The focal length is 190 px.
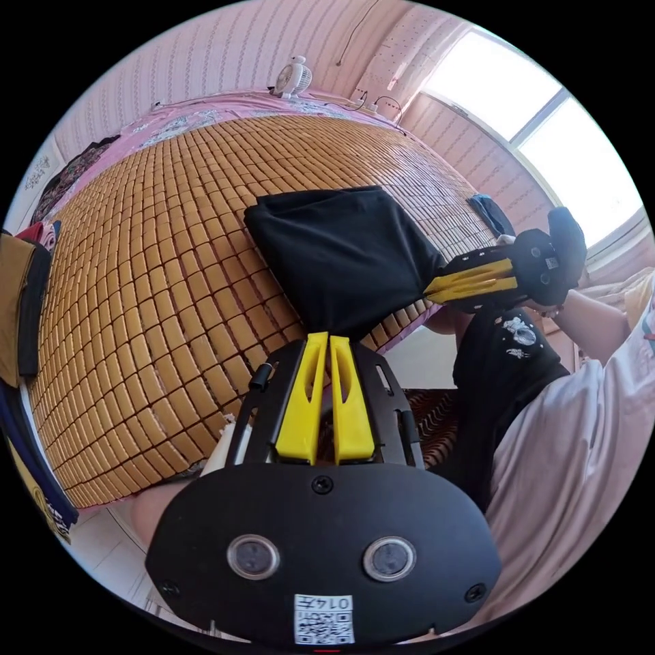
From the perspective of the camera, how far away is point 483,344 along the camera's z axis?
29.7cm

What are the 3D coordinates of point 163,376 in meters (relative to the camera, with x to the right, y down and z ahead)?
(-0.194, 0.050, 0.172)

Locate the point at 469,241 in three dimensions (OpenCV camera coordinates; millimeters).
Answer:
(428, -282, 450)

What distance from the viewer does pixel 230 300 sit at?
0.221m

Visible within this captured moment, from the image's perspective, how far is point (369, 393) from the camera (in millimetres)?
81

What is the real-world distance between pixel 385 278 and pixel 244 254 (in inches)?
8.21

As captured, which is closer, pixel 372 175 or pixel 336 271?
pixel 336 271

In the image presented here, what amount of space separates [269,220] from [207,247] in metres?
0.099

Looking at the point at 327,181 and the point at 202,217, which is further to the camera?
the point at 327,181

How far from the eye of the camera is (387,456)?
57mm

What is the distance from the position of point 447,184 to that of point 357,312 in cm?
83.3

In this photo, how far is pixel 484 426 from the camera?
0.210m

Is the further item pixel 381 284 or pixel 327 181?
pixel 327 181

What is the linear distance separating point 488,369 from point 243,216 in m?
0.484

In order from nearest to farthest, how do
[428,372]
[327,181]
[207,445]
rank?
[207,445]
[327,181]
[428,372]

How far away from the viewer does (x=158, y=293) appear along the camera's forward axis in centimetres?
19.2

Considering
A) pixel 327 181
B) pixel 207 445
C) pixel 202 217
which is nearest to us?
pixel 207 445

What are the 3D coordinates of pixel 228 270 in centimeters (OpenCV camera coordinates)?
(-13.6, -8.6, 23.0)

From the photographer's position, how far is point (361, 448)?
0.061 metres

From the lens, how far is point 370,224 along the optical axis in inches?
11.60

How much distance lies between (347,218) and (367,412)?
0.308 meters

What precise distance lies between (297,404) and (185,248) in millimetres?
288

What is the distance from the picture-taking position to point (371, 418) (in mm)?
71
